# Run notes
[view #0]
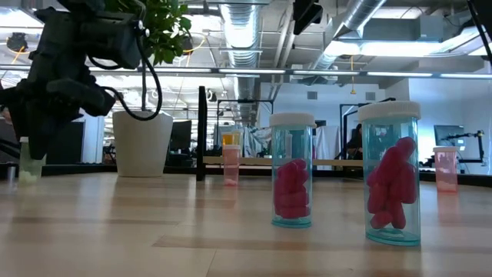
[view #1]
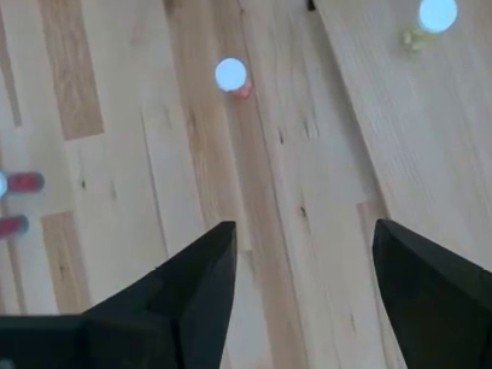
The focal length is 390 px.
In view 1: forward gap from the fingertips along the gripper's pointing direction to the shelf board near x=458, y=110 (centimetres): 23.5
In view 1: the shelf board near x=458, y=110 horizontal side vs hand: right
